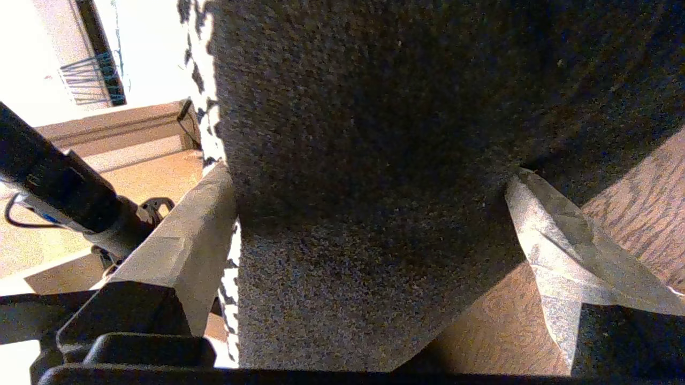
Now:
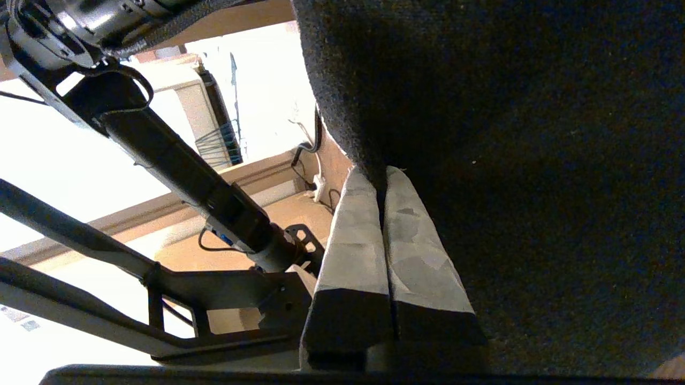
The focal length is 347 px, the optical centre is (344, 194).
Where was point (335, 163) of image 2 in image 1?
hidden
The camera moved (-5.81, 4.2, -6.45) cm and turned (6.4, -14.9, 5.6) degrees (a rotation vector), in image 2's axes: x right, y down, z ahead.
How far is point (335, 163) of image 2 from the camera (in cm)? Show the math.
In image 1: hidden, so can't triangulate
Estimated depth ≈ 131.3 cm
